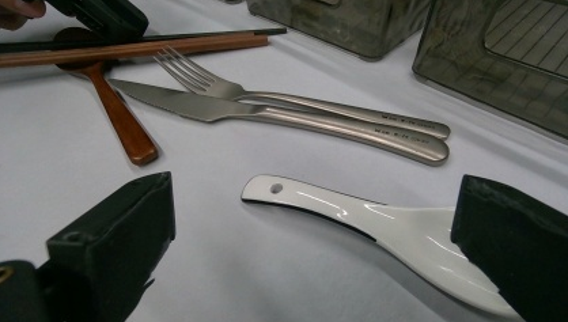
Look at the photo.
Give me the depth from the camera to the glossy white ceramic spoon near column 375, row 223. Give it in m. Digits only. 0.131
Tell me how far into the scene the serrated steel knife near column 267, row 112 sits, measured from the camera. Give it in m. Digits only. 0.183
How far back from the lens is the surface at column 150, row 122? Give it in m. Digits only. 0.193
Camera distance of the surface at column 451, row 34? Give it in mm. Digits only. 166
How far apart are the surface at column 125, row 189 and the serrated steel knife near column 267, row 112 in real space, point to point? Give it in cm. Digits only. 12.1
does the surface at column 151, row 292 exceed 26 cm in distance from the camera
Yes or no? no
